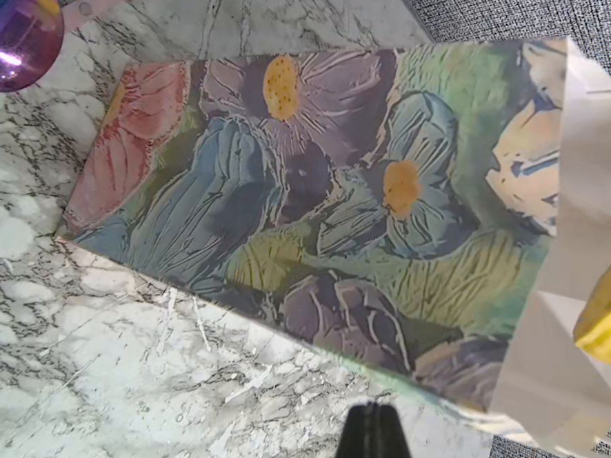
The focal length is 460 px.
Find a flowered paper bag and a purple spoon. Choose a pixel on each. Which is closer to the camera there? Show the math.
Flowered paper bag: pixel (356, 195), depth ~ 15.7 cm
Purple spoon: pixel (11, 37), depth ~ 23.4 cm
Depths: 15.7 < 23.4
Closer to the camera: flowered paper bag
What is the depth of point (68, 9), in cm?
26.3
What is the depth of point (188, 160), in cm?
21.9
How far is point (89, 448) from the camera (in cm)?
29.1
